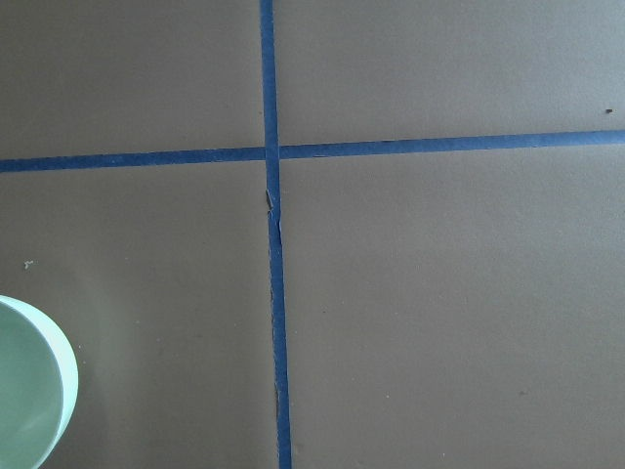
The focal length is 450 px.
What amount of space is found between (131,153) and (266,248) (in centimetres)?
12.7

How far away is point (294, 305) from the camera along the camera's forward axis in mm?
349

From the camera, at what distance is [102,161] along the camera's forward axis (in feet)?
1.143

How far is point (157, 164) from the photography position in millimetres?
348

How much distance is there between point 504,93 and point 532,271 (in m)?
0.138

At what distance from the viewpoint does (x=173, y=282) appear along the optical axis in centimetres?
34.9

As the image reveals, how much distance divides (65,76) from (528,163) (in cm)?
36.3

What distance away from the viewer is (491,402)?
0.349m

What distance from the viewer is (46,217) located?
1.146ft

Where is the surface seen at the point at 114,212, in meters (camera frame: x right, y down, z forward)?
(-0.154, -0.016, 0.349)

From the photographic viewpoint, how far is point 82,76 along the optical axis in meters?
0.347

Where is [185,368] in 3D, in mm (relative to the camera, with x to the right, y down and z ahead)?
(-100, 105, 350)

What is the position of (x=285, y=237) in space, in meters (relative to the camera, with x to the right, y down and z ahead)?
(-0.022, 0.004, 0.349)

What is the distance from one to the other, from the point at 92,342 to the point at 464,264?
295 mm

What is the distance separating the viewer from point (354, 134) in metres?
0.347

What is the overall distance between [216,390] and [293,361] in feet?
0.210

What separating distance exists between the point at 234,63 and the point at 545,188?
257mm

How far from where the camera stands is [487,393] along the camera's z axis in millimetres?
349
